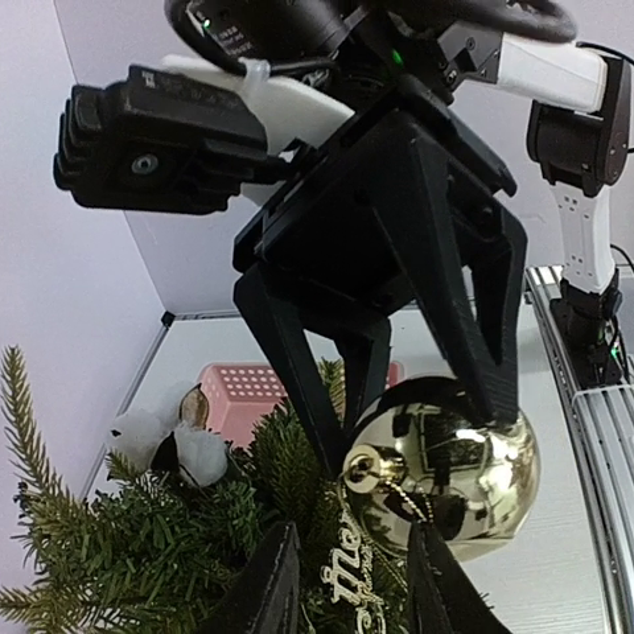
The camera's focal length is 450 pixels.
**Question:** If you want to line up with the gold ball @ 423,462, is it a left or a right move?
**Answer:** right

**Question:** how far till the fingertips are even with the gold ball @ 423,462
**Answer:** approximately 1.7 cm

